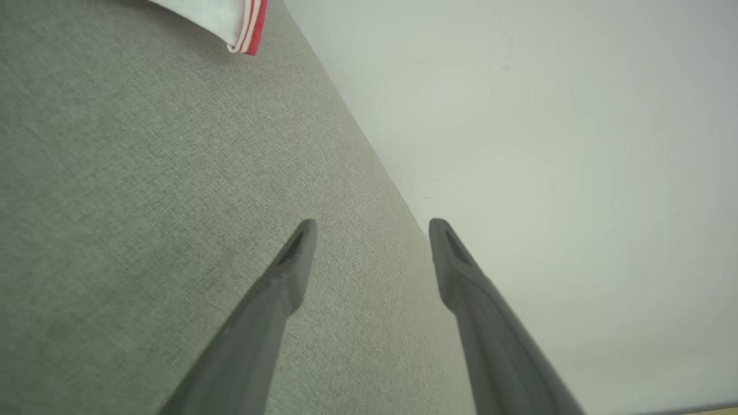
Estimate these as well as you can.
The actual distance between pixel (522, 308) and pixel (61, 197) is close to 97.6 centimeters.
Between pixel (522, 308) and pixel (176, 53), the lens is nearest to pixel (176, 53).
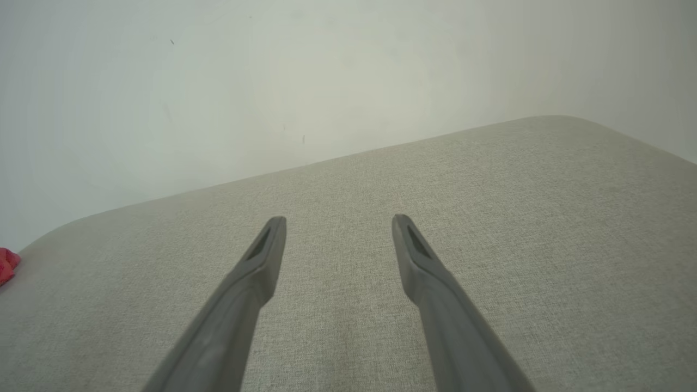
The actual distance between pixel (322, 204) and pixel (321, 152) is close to 33.8 centimeters.
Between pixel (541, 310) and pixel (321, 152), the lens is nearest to pixel (541, 310).
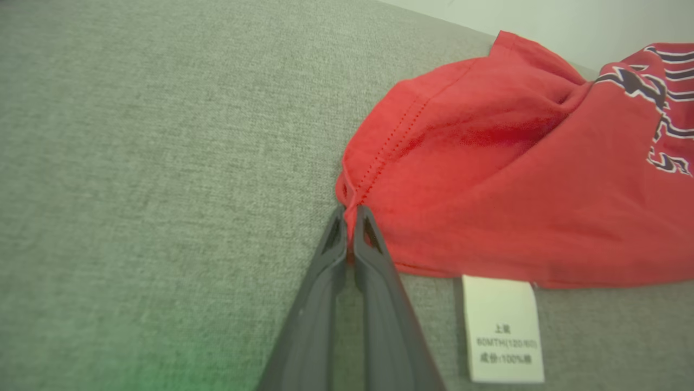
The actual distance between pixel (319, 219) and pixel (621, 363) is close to 14.0 centimeters.
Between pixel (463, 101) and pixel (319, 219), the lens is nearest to pixel (319, 219).
